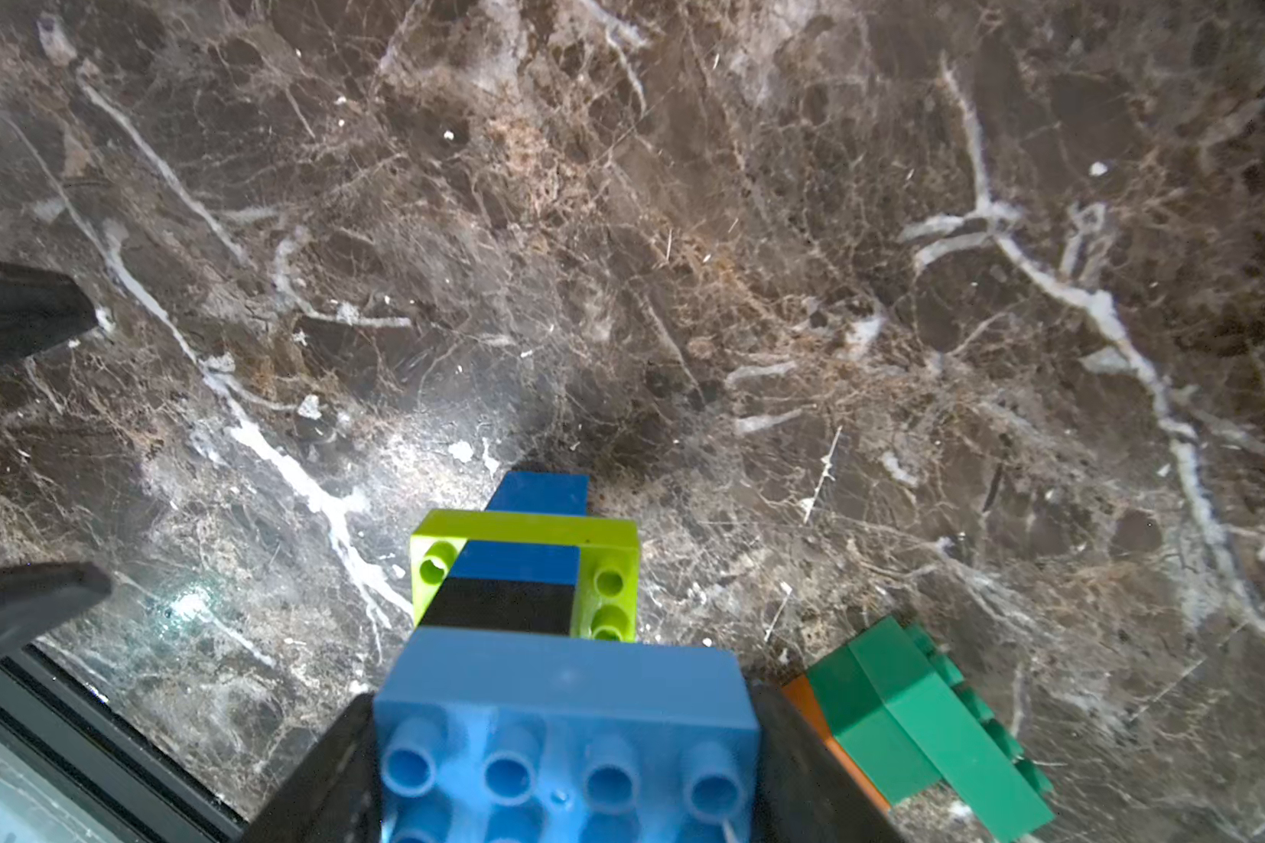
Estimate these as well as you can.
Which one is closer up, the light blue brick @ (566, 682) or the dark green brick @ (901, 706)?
Out of the light blue brick @ (566, 682) and the dark green brick @ (901, 706), closest to the camera is the light blue brick.
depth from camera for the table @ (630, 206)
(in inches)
From where the picture was taken, the table @ (630, 206) is about 7in away.
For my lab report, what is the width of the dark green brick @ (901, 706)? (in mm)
The dark green brick @ (901, 706) is approximately 20mm in width.
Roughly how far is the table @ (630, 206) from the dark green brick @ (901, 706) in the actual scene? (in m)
The Euclidean distance from the table @ (630, 206) to the dark green brick @ (901, 706) measures 0.18m.
